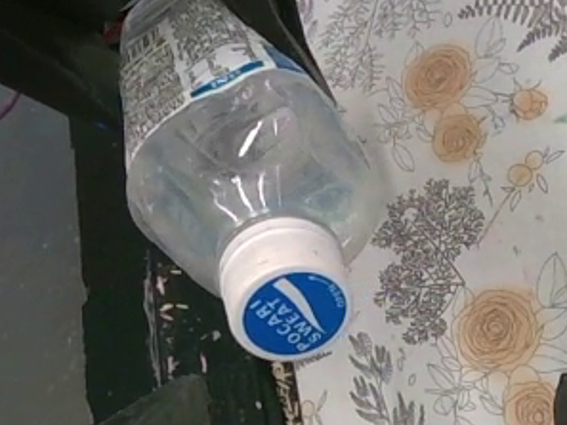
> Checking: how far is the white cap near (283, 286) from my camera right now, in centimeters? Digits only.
16.8
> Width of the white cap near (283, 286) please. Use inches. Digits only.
1.1
